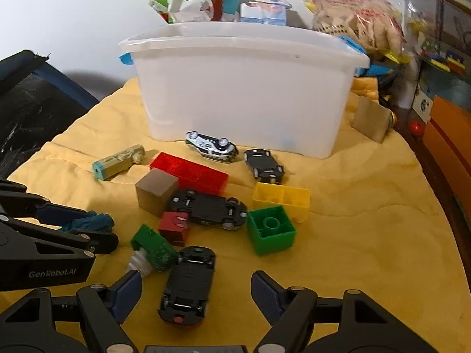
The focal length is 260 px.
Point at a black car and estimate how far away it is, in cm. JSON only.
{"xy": [265, 168], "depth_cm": 25.9}
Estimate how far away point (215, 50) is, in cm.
22.4
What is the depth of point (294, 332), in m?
0.064
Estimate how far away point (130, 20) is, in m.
0.661
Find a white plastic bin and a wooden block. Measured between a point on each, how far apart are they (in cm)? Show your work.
White plastic bin: at (257, 86), depth: about 24.8 cm
Wooden block: at (155, 189), depth: about 22.7 cm
Gap in the image plane: about 15.3 cm
Depth gap = 24.8 - 22.7 = 2.1 cm
Straight-line distance = sqrt(gap in the image plane^2 + depth gap^2) = sqrt(15.3^2 + 2.1^2) = 15.4 cm
